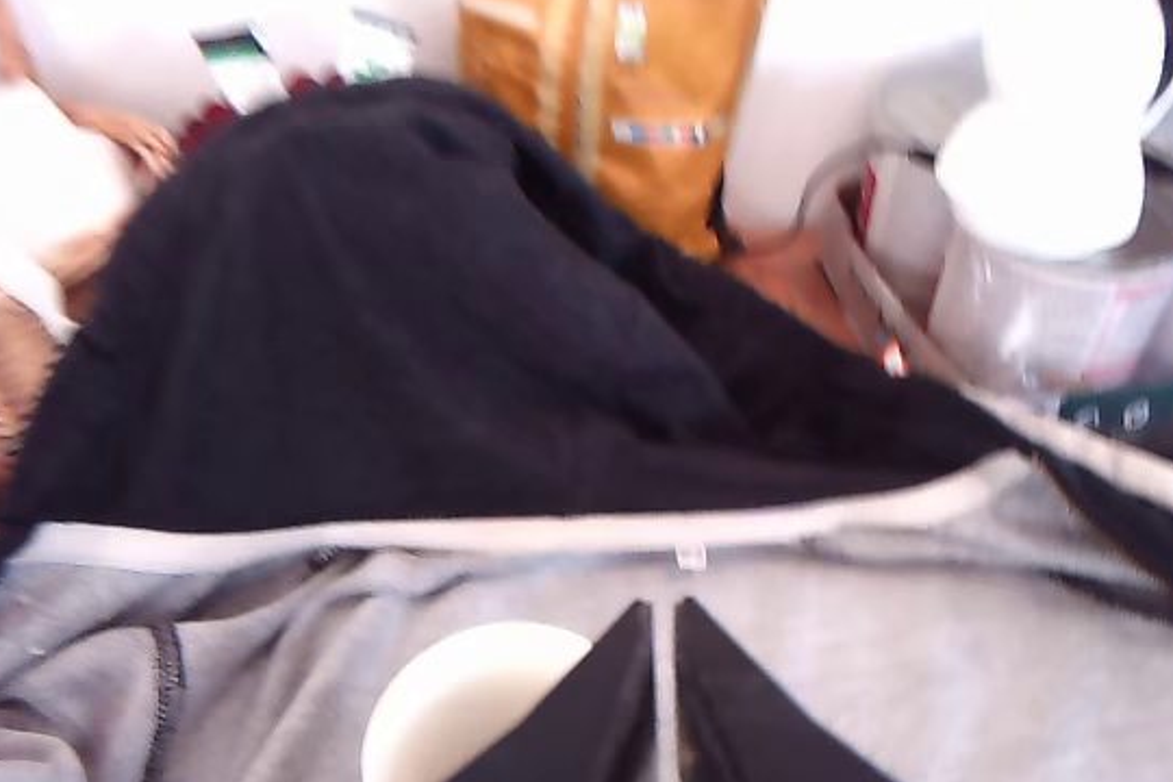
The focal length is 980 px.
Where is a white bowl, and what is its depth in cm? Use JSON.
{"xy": [470, 713], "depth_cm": 30.4}
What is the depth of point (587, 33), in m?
0.44
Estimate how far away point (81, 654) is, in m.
0.33
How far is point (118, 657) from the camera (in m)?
0.34
